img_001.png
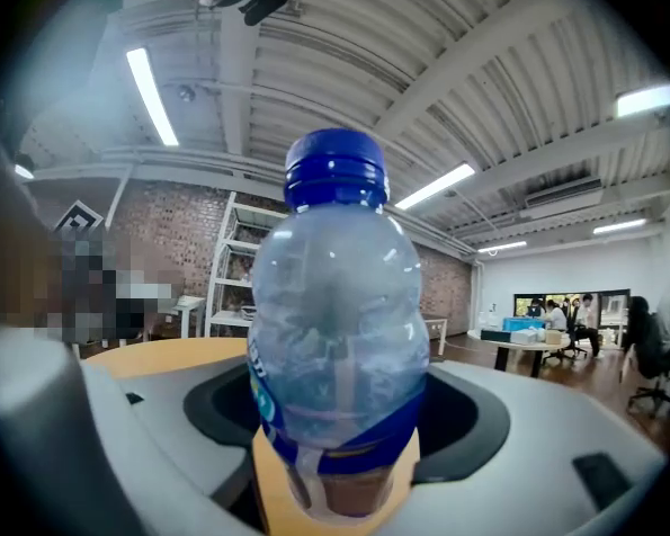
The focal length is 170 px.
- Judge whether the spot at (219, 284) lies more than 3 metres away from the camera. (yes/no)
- no
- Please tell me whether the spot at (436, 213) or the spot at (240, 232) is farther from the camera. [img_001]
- the spot at (436, 213)
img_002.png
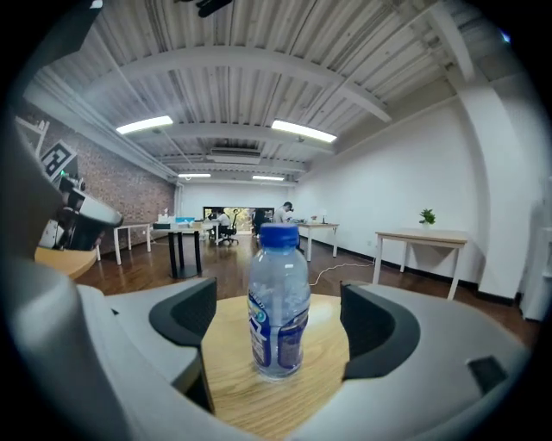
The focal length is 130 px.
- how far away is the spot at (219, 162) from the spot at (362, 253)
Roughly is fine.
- 4.7 metres
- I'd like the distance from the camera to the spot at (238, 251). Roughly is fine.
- 3.2 metres
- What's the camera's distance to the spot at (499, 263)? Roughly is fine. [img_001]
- 3.6 metres
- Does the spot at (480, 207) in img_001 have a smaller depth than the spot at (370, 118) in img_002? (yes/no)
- no
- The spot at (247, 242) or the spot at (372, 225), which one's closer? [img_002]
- the spot at (372, 225)
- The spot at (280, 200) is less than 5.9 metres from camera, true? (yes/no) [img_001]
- yes
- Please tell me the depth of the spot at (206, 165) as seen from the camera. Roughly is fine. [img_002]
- 4.2 metres
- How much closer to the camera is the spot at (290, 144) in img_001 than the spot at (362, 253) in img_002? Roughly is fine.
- 0.5 metres
